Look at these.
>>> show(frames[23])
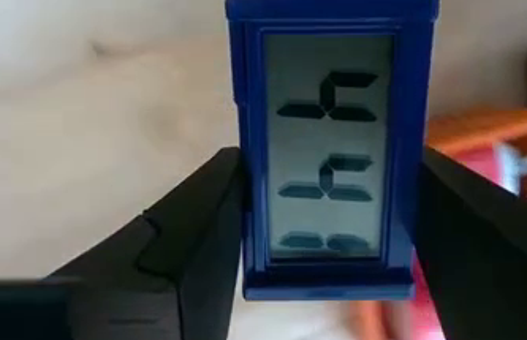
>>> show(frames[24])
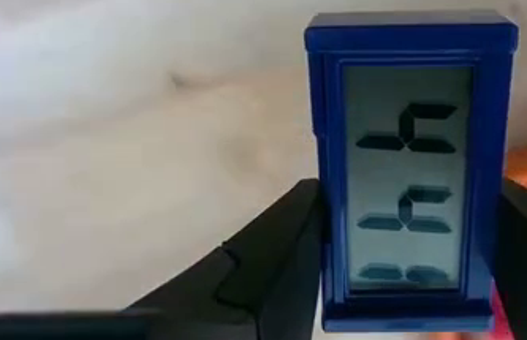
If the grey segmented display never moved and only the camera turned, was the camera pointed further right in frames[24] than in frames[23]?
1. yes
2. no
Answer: 2
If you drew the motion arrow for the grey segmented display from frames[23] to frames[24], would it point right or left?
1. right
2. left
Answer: 1
